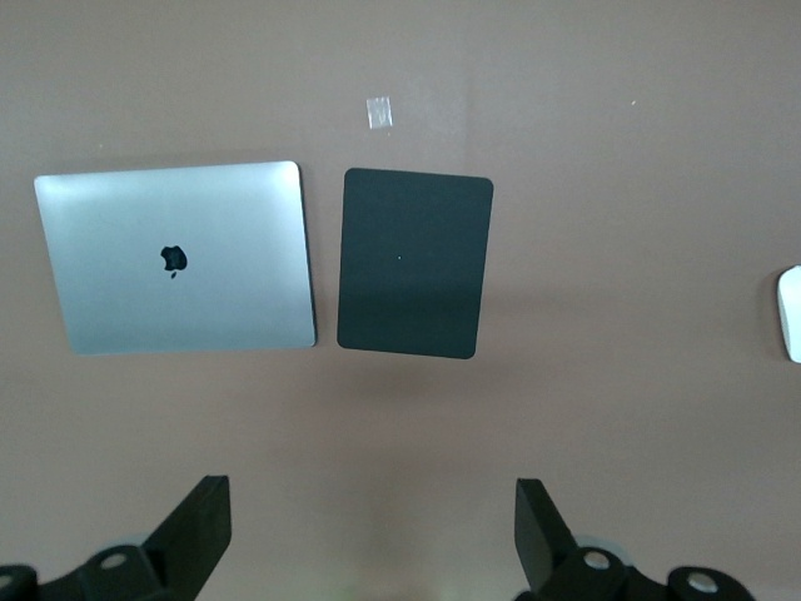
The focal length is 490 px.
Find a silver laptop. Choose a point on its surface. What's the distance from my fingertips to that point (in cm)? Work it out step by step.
Where the fingertips would meet: pixel (374, 489), depth ≈ 16.4 cm
Silver laptop: pixel (188, 257), depth ≈ 54.7 cm
Forward = object depth - fingertip depth = 54.7 - 16.4 = 38.3 cm
Right of the fingertips ≈ -23.4 cm
Down from the fingertips ≈ -11.7 cm
Total distance = sqrt(forward^2 + right^2 + down^2) = sqrt(38.3^2 + (-23.4)^2 + (-11.7)^2) = 46.4 cm
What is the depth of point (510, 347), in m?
0.566
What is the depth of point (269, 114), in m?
0.518
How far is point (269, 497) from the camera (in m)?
0.630
